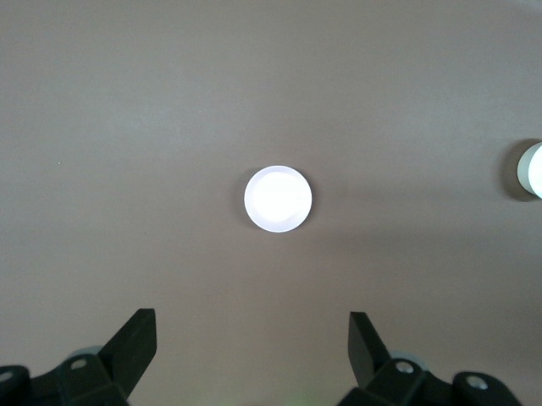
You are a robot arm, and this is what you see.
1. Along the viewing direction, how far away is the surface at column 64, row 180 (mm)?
Around 621 mm.
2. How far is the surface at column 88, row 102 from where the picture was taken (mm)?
Around 600 mm.
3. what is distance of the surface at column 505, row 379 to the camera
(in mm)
Around 666 mm.
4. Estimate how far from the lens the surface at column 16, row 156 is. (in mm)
Around 614 mm.
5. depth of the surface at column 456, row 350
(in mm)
Around 658 mm.
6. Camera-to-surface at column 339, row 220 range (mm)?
Around 628 mm.
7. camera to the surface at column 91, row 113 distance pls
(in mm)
Around 602 mm.
